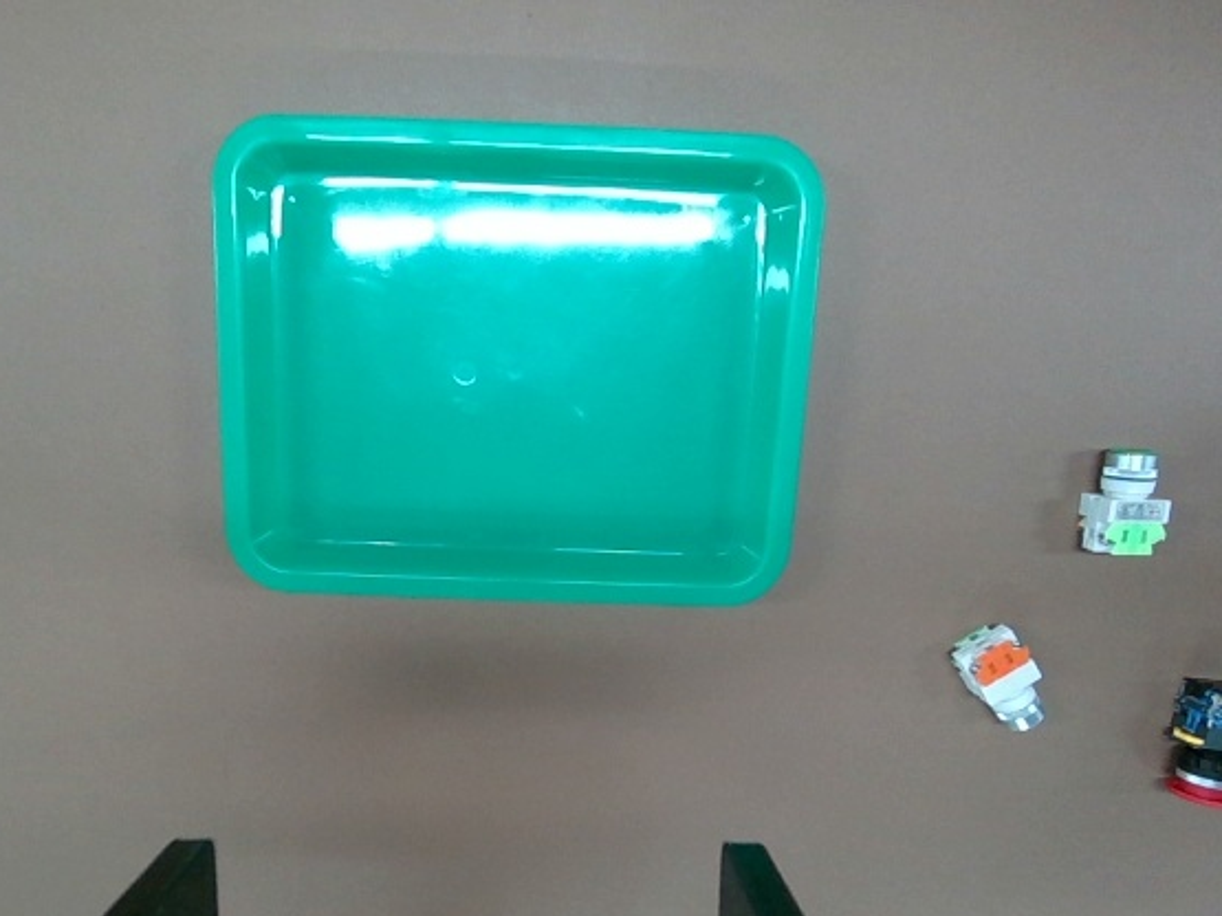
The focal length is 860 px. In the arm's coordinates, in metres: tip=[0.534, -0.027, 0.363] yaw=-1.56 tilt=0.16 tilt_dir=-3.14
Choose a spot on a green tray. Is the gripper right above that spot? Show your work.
Green tray: pixel (507, 137)
Going straight down, the gripper lands at: (507, 493)
Error right in the image: about 0.005 m
Error up in the image: about 0.196 m
Image right, in the arm's axes = (cos(yaw), sin(yaw)) = (cos(-1.56), sin(-1.56)) = (0.011, -1.000)
Image up, in the arm's axes = (-sin(yaw), cos(yaw)) = (1.000, 0.011)
Move = error right * image right + error up * image up = 0.005 * (0.011, -1.000) + 0.196 * (1.000, 0.011) = (0.196, -0.003) m
New position = tip + move = (0.534, -0.027) + (0.196, -0.003) = (0.730, -0.030) m
Length of the move = sqrt(0.196^2 + (-0.003)^2) = 0.196 m
Lined up (within 0.02 m)? 0.196 >= 0.02, so no
